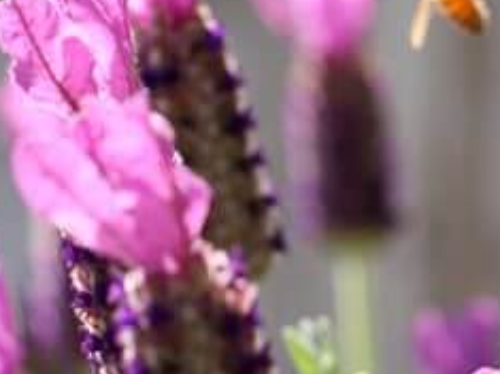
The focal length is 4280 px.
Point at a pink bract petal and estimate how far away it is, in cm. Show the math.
Pixel: (111, 181)
Endpoints: (24, 126), (196, 236)
Size in the image = √((196 − 24)² + (236 − 126)²) = 204 px
Physical size ≈ 1.8 cm
Depth = focal length × physical size ÷ size in the image = 4280 × 1.8 ÷ 204 = 37.8 cm
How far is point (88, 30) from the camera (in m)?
0.402
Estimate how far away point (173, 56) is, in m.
0.501
